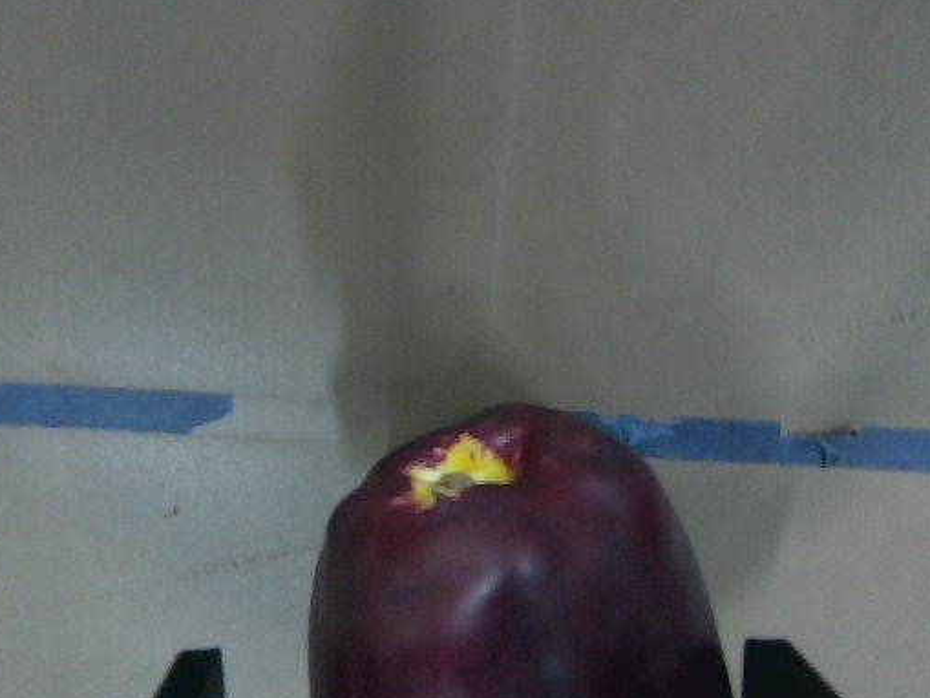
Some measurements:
<question>Give me the depth of the maroon apple. Report lengths in meters.</question>
<answer>0.124 m</answer>
<question>What's the horizontal offset of the maroon apple from the tool tip in this view? Report lengths in meters.</question>
<answer>0.003 m right</answer>
